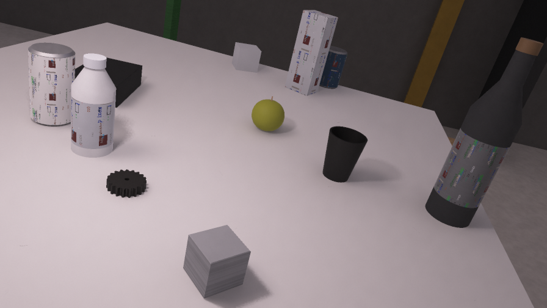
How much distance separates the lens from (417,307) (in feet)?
1.661

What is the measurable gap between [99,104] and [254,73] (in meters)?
0.661

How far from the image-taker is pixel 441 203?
27.26 inches

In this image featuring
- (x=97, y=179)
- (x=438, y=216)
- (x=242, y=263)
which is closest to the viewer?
(x=242, y=263)

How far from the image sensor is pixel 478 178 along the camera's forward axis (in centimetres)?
65.2

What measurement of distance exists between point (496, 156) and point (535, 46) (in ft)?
0.534

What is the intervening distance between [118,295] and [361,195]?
430mm

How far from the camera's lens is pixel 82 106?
59.9cm

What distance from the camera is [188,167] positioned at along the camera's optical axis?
26.59 inches

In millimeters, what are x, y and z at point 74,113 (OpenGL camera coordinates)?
(-288, 58, -611)

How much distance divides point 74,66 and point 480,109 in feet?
2.082

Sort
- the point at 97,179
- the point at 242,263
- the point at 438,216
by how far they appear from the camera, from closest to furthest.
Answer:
the point at 242,263 → the point at 97,179 → the point at 438,216

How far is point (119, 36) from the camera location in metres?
1.241

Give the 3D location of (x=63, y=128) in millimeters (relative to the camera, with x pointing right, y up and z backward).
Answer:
(-345, 42, -696)

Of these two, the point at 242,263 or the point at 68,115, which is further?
the point at 68,115

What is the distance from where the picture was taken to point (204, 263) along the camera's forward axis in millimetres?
435

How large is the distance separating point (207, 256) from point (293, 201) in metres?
0.243

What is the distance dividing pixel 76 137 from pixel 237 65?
2.122 feet

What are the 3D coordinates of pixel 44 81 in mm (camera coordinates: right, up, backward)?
(-354, 112, -654)

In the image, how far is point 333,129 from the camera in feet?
2.431

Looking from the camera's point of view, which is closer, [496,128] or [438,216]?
[496,128]

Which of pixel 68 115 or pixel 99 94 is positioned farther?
pixel 68 115

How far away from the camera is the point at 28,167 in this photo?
0.581 m
